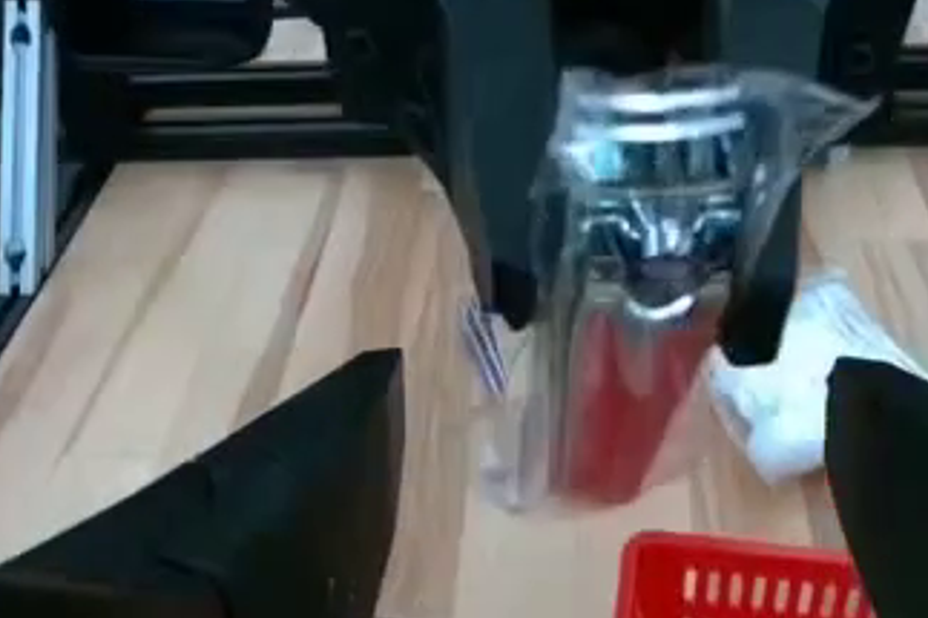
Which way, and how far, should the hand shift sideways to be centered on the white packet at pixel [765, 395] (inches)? 3.3in to the right
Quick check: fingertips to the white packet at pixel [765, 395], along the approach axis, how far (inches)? About 8.8in
